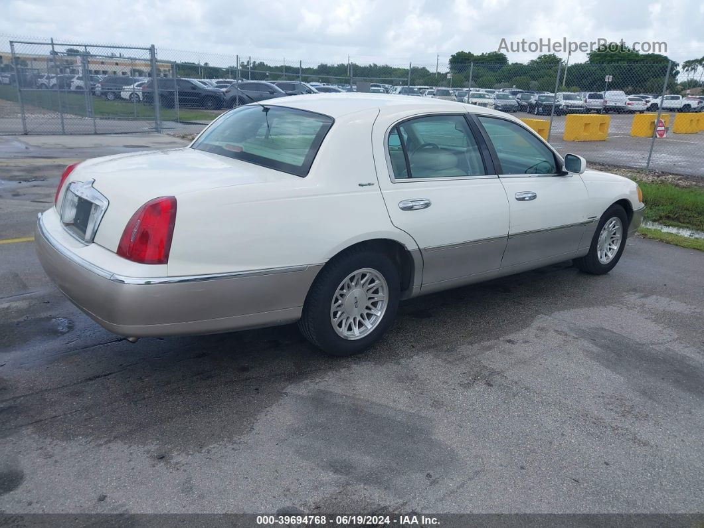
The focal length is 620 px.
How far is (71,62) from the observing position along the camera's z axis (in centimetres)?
1723

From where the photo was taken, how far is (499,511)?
271 cm

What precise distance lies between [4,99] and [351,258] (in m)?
25.7

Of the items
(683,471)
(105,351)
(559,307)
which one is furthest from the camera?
(559,307)

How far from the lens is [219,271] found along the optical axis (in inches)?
130

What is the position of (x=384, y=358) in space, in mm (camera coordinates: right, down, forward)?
(213, 630, 4102)

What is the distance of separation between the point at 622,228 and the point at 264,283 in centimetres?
415

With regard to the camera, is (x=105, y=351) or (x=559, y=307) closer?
(x=105, y=351)

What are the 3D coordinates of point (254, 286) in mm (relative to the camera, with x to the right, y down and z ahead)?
(-539, 125, 3428)

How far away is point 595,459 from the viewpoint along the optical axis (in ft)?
10.2

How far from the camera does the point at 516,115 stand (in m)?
27.0

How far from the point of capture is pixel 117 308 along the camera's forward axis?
10.4 feet

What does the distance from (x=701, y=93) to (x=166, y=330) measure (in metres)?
46.6

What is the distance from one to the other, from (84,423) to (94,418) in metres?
0.06

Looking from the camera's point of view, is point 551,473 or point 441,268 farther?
point 441,268

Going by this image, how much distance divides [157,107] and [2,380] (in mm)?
15379

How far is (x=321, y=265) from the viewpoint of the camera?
366 cm

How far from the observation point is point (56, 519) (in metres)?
2.51

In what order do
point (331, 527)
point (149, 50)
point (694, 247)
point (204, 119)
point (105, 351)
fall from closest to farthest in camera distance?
point (331, 527) → point (105, 351) → point (694, 247) → point (149, 50) → point (204, 119)

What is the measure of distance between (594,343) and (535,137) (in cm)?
180

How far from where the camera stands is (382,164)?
404 cm

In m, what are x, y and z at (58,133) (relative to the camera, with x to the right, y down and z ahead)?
(-7.81, -3.48, 16.48)
